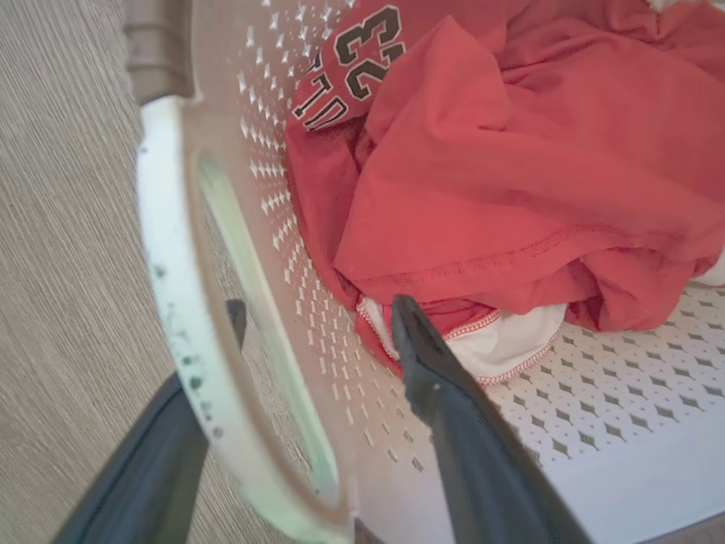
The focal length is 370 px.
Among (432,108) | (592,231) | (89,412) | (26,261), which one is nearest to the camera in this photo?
(432,108)

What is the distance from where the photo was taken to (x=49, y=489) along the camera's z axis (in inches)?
10.27

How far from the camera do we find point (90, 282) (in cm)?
22.1

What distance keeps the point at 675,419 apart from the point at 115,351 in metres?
0.31

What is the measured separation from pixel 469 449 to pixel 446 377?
0.01 metres

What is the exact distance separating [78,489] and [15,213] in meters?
0.21

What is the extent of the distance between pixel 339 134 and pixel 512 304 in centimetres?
11.2

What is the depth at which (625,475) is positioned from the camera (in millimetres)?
147

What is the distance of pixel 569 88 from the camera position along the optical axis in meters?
0.16

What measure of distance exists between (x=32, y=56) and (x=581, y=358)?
13.57 inches

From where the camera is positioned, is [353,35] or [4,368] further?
[4,368]

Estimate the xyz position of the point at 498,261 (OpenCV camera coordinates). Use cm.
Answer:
(5.6, -0.5, 15.8)

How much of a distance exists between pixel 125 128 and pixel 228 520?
0.985 ft

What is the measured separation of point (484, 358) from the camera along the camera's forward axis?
0.18 metres

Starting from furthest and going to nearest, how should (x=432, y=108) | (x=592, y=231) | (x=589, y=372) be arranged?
(x=589, y=372) > (x=592, y=231) > (x=432, y=108)

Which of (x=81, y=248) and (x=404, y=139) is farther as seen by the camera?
(x=81, y=248)

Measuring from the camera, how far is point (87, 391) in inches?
9.51

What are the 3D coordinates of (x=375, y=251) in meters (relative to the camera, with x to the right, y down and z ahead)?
(0.005, -0.009, 0.161)

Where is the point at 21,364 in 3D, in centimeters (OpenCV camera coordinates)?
(-23.5, 6.5, 23.0)

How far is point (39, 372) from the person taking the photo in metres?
0.23

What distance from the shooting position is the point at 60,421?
0.24 meters

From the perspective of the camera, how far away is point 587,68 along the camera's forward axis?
0.17 metres

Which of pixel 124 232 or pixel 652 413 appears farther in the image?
pixel 124 232
